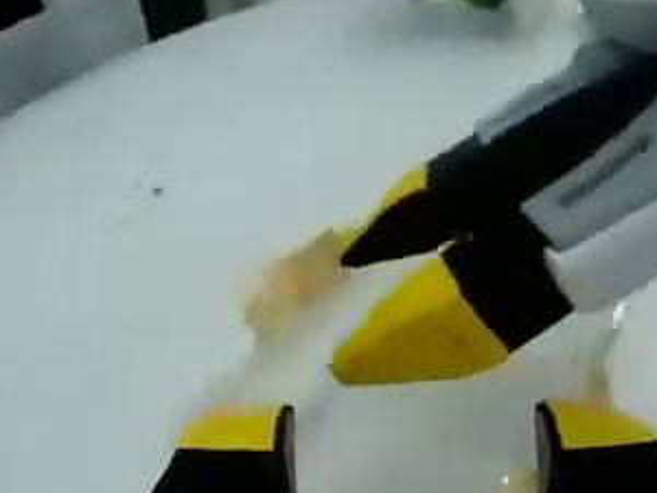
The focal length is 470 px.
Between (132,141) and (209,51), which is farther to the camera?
(209,51)

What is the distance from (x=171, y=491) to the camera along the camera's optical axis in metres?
0.075

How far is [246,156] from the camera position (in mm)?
437

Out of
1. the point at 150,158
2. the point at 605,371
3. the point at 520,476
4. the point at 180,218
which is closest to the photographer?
the point at 520,476

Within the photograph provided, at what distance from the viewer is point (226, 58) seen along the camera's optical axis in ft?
2.327

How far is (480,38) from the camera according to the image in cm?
60.3

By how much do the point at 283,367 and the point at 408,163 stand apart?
20.8cm

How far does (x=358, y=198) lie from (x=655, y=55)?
0.881 ft

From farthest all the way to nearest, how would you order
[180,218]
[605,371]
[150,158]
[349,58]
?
[349,58], [150,158], [180,218], [605,371]

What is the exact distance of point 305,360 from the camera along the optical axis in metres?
0.253

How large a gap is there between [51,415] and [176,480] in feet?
0.769

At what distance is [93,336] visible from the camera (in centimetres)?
29.4

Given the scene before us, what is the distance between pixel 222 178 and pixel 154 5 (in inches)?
122.70

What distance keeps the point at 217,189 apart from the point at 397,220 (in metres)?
0.271

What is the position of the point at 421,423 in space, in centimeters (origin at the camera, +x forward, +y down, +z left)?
(21.1, 8.6, -4.2)

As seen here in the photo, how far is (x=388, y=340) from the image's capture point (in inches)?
4.58

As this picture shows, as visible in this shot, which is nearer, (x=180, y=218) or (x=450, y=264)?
(x=450, y=264)

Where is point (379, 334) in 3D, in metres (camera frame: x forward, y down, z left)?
(0.117, 0.022, -0.013)

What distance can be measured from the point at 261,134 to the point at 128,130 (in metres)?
0.212

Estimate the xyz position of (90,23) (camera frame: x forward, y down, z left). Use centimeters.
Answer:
(79.3, -43.0, 51.3)

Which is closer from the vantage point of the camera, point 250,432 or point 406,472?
point 250,432

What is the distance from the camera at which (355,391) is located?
0.764 ft

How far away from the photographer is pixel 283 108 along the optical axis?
50.8 cm
